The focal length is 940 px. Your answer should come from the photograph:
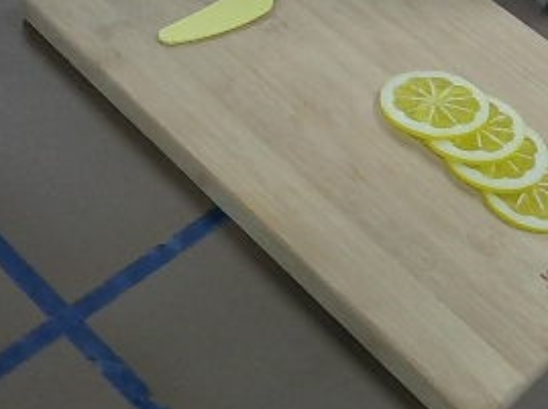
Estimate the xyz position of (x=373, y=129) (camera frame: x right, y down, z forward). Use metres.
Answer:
(0.052, -0.040, 0.491)

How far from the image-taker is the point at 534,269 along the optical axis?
445mm

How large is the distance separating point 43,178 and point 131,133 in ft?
0.167

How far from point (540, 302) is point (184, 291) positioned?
6.48 inches

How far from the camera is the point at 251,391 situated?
40.3 centimetres

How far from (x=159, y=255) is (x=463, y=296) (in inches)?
5.54

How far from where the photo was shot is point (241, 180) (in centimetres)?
45.6

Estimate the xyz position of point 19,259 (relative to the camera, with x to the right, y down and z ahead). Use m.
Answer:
(-0.112, 0.024, 0.428)

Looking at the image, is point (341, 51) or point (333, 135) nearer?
point (333, 135)

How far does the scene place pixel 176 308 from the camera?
42.4 centimetres

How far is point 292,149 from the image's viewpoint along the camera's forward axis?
1.551 ft

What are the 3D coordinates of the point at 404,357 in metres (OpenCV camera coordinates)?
(0.056, 0.066, 0.407)

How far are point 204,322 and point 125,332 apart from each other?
0.112 ft

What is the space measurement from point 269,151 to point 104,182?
0.081 meters

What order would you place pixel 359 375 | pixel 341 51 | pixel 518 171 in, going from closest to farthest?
pixel 359 375
pixel 518 171
pixel 341 51

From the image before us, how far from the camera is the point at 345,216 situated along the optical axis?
0.450 m

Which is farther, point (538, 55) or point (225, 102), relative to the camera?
point (538, 55)

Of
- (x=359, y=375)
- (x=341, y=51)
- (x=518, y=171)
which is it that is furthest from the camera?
(x=341, y=51)

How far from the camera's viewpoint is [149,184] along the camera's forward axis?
0.466 m

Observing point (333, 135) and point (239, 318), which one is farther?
point (333, 135)

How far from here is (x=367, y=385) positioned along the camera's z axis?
0.413 meters

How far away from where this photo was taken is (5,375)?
392 mm

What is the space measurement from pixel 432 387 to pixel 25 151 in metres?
0.225
